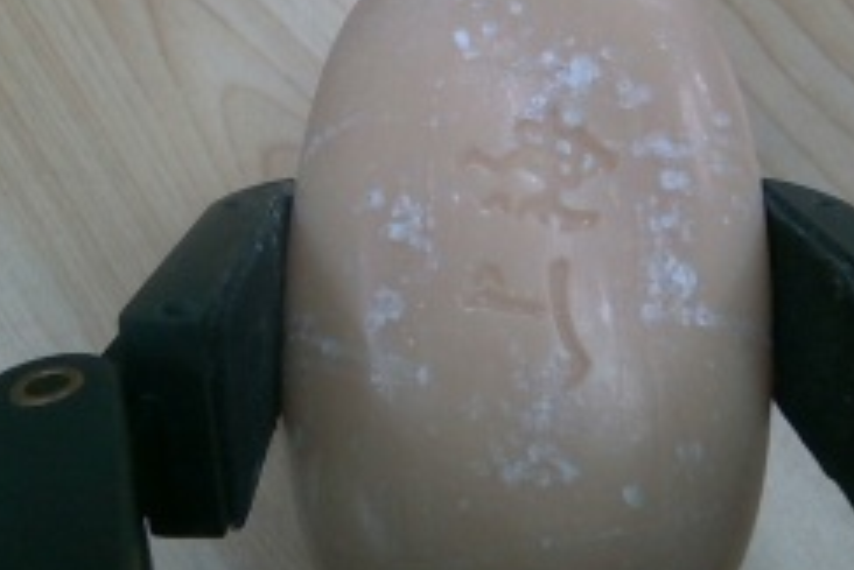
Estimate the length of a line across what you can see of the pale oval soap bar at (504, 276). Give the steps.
Physical size ≈ 4.9 cm
Opposite edges: (288, 276), (764, 276)
Apparent size = 764 - 288 = 476 px
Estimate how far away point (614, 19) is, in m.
0.078
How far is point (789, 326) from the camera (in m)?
0.082
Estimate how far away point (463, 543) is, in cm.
6.7
